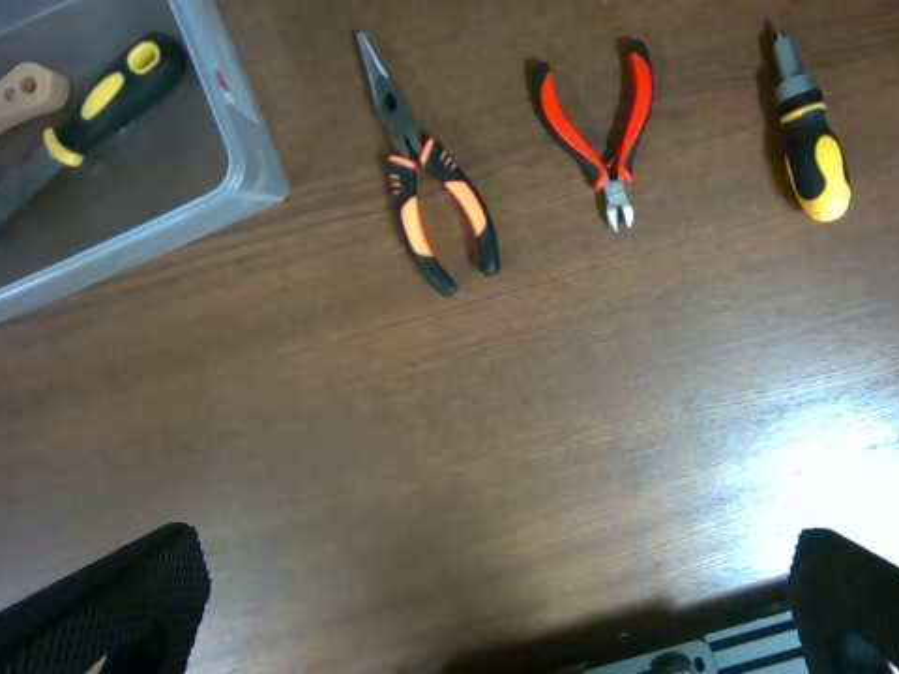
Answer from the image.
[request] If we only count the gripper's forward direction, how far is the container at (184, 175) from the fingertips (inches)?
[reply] 13 inches
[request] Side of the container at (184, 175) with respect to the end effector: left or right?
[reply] left
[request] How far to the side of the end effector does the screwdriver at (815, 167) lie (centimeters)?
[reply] right by 19 centimeters
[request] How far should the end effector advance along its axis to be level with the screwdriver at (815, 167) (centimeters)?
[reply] 29 centimeters
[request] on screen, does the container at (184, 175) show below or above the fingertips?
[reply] above
